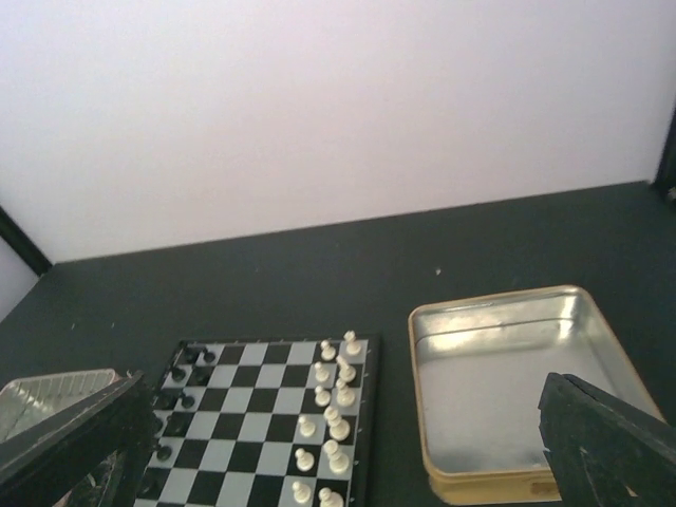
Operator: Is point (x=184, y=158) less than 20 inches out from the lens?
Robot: no
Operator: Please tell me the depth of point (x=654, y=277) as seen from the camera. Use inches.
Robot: 18.7 inches from the camera.
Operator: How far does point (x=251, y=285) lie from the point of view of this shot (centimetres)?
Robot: Looks like 64.8 centimetres.
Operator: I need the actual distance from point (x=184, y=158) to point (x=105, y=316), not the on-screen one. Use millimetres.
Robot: About 297 millimetres apart.
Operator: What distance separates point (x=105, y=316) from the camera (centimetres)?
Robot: That's 68.7 centimetres.
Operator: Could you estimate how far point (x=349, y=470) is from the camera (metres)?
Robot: Roughly 0.379 metres from the viewpoint.
